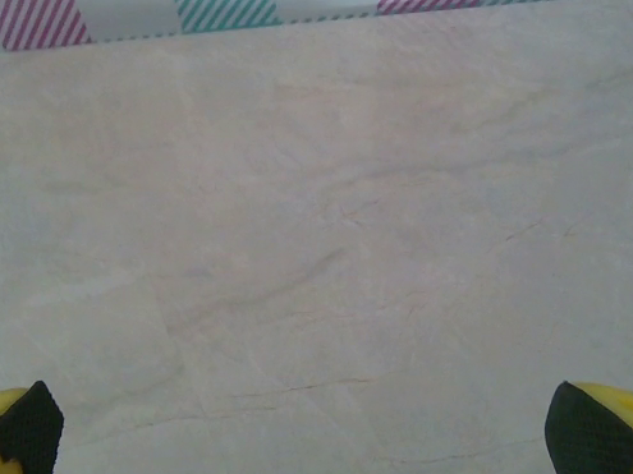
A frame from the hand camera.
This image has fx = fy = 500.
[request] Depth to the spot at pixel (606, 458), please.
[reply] 8 centimetres
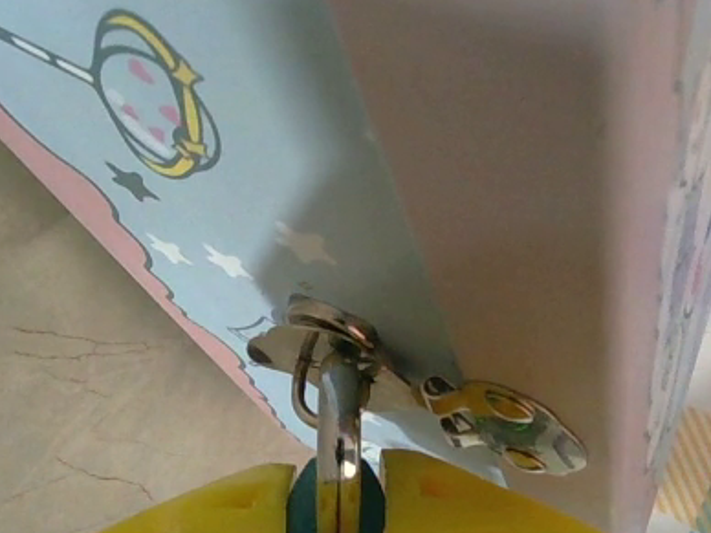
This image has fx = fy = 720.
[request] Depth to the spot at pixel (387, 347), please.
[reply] 9 centimetres
